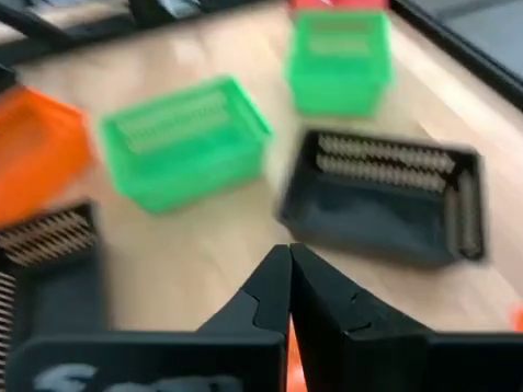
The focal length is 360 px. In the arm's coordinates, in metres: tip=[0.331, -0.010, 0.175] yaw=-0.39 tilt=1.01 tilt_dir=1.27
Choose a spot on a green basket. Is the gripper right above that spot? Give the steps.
Green basket: pixel (183, 140)
Going straight down, the gripper lands at: (299, 375)
Offset right in the picture ≈ -0.111 m
Offset up in the picture ≈ 0.240 m
Picture right, in the arm's axes = (cos(yaw), sin(yaw)) = (cos(-0.39), sin(-0.39)) = (0.925, -0.380)
Picture up, in the arm's axes = (-sin(yaw), cos(yaw)) = (0.380, 0.925)
Move = offset right · picture right + offset up · picture up = -0.111 · (0.925, -0.380) + 0.240 · (0.380, 0.925) = (-0.011, 0.264) m
Target = tip + move = (0.331, -0.010) + (-0.011, 0.264) = (0.320, 0.254) m
Distance to move = √((-0.011)² + 0.264²) = 0.264 m
Lined up (within 0.02 m)? 0.264 ≥ 0.02, so no
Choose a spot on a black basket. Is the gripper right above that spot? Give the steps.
Black basket: pixel (384, 199)
Going straight down, the gripper lands at: (299, 375)
Offset right in the picture ≈ 0.090 m
Offset up in the picture ≈ 0.148 m
Picture right, in the arm's axes = (cos(yaw), sin(yaw)) = (cos(-0.39), sin(-0.39)) = (0.925, -0.380)
Picture up, in the arm's axes = (-sin(yaw), cos(yaw)) = (0.380, 0.925)
Move = offset right · picture right + offset up · picture up = 0.090 · (0.925, -0.380) + 0.148 · (0.380, 0.925) = (0.139, 0.103) m
Target = tip + move = (0.331, -0.010) + (0.139, 0.103) = (0.470, 0.093) m
Distance to move = √(0.139² + 0.103²) = 0.173 m
Lined up (within 0.02 m)? 0.173 ≥ 0.02, so no
